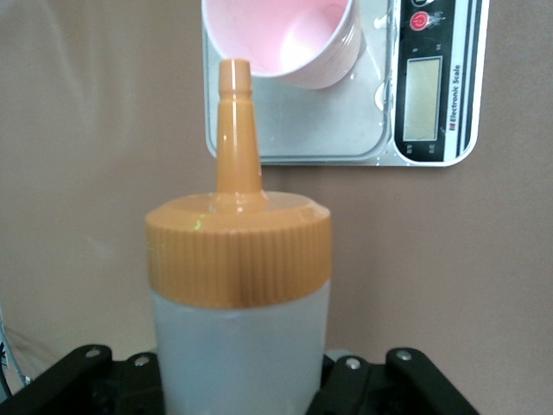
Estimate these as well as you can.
**Question:** Find the distance between point column 234, row 82 and point column 172, row 143. Answer in centimetres. Number only.
**Answer:** 27.2

**Question:** What is the true 3D distance from point column 38, row 213 to point column 488, row 154? Answer in centimetres. Number only.
**Answer:** 51.1

**Question:** Point column 38, row 213 closer than point column 172, row 143? True or false?
**Answer:** false

**Question:** what is distance of point column 488, row 154 to the camera
Answer in centimetres. Number only.
**Answer:** 23.2

**Question:** Determine the distance from point column 107, row 328 to point column 318, row 260. Answer in centimetres. Number only.
**Answer:** 41.4

**Question:** Which one is farther, camera-wise: point column 318, row 260 or point column 107, row 328?
**Answer:** point column 107, row 328

**Question:** What's the range from the camera to point column 487, row 399? Answer in centimetres. Number only.
**Answer:** 25.4

